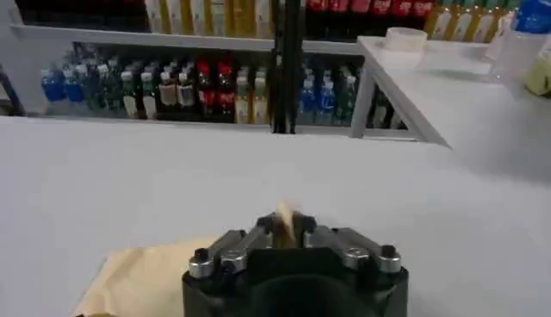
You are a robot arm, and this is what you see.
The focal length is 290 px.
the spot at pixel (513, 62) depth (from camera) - 53.6 cm
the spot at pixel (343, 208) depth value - 22.1 cm
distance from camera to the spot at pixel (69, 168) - 23.1 cm
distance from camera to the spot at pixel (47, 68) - 105.9 cm
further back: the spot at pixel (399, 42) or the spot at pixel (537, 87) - the spot at pixel (399, 42)
